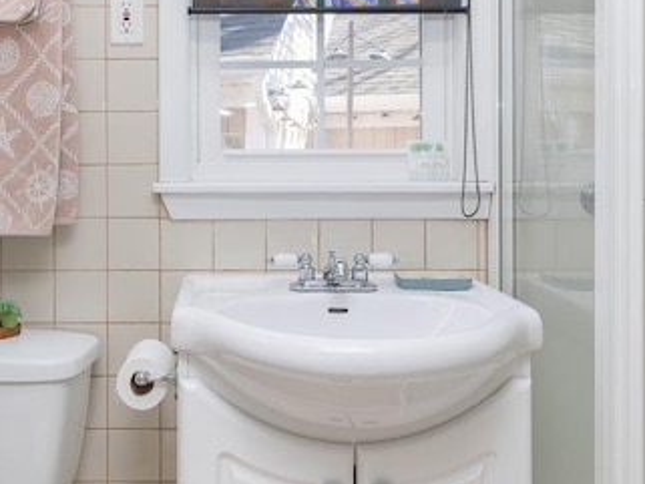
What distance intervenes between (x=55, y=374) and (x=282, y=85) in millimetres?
752

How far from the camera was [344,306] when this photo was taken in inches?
60.5

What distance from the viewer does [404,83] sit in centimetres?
176

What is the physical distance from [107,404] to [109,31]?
0.79 metres

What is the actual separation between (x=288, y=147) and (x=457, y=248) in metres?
0.42

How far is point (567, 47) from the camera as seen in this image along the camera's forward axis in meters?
1.35

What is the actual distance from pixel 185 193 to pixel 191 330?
0.49 m

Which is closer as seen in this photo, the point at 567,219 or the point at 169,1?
the point at 567,219

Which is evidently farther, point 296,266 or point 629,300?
point 296,266

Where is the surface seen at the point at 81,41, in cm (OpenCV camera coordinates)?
(-51, -42, 166)

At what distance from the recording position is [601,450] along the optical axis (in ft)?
4.25

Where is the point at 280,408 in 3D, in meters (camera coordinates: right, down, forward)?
(-0.07, 0.25, 1.27)

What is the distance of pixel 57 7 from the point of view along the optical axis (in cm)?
154

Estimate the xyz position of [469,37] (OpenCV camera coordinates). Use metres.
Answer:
(0.31, -0.43, 1.69)

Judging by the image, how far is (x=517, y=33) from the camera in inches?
62.0

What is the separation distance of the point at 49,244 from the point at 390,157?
2.46 feet

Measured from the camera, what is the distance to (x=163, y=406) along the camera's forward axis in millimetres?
1753

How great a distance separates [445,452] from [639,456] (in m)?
0.29

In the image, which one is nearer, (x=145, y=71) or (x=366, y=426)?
(x=366, y=426)

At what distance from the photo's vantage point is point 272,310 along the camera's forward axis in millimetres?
1508

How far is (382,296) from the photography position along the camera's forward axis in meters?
1.55
